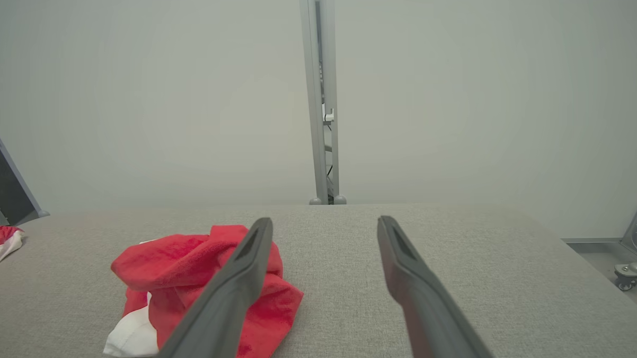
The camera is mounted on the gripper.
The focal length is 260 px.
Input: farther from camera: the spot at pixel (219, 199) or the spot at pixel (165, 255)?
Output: spot at pixel (219, 199)
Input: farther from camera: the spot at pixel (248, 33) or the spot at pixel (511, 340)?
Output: spot at pixel (248, 33)
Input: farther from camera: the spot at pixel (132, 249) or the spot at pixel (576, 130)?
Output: spot at pixel (576, 130)
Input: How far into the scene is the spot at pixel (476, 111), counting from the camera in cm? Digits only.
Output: 67.3
